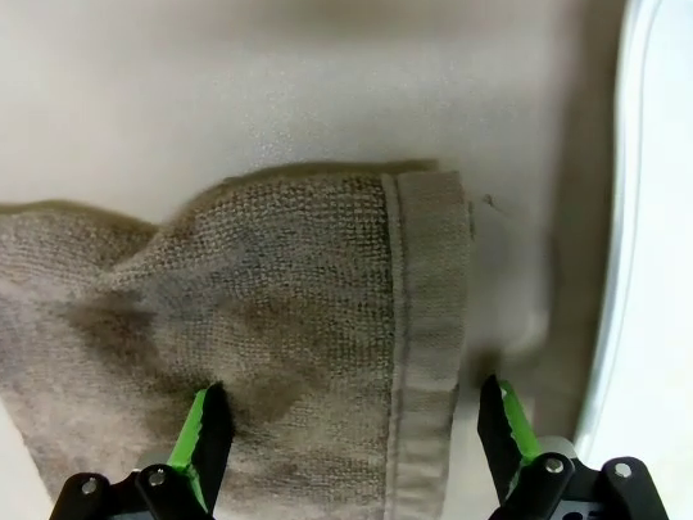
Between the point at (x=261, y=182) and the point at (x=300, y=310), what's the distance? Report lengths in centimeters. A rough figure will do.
4 cm.
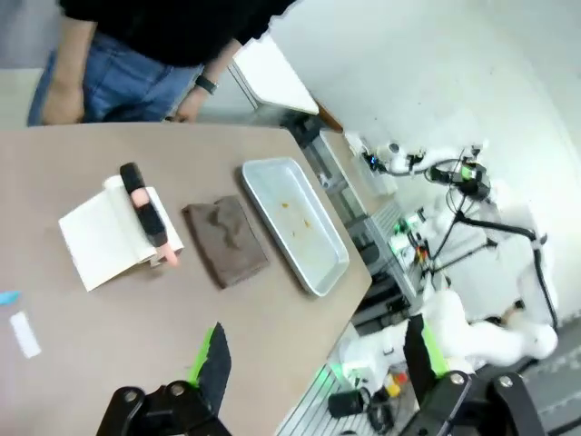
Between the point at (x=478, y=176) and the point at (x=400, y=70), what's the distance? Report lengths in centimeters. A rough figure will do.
311 cm.
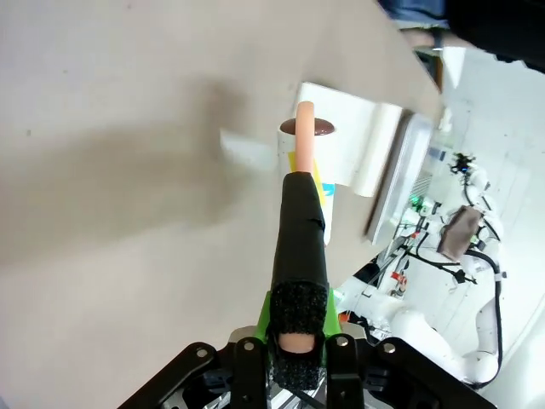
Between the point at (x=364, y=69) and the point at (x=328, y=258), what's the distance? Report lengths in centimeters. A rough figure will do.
37 cm.
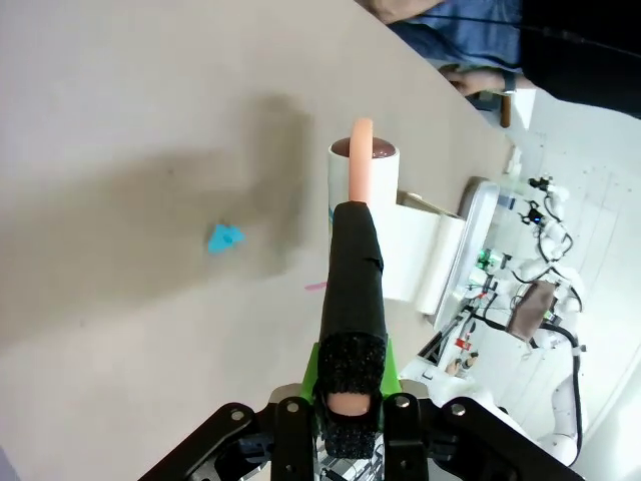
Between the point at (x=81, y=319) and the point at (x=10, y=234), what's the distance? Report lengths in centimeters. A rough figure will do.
6 cm.
